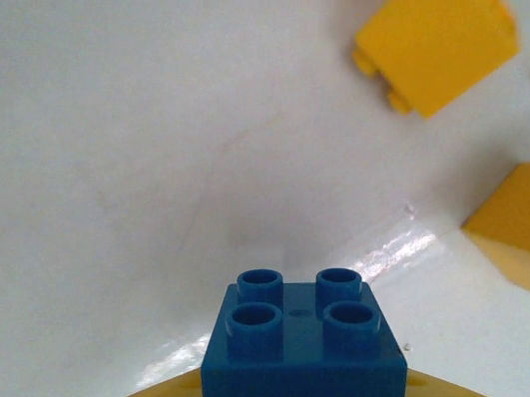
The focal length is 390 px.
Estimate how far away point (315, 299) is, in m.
0.079
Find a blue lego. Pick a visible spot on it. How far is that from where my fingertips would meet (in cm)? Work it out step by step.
Where the fingertips would meet: at (302, 384), depth ≈ 9.4 cm
Blue lego: at (302, 373), depth ≈ 5.9 cm
Forward = object depth - fingertip depth = 5.9 - 9.4 = -3.5 cm
Right of the fingertips ≈ -0.1 cm
Down from the fingertips ≈ -1.5 cm
Straight-line distance = sqrt(forward^2 + right^2 + down^2) = sqrt((-3.5)^2 + (-0.1)^2 + (-1.5)^2) = 3.8 cm
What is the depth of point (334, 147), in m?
0.123
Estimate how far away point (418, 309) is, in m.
0.139
